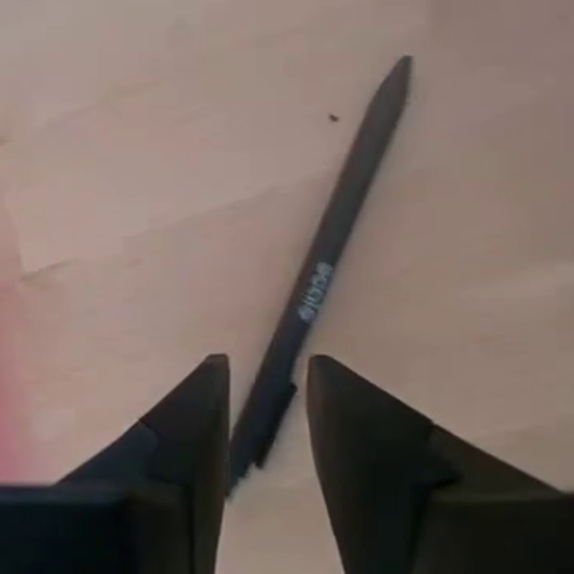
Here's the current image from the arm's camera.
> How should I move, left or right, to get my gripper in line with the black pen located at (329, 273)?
right
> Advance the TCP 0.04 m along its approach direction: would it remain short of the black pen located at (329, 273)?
yes
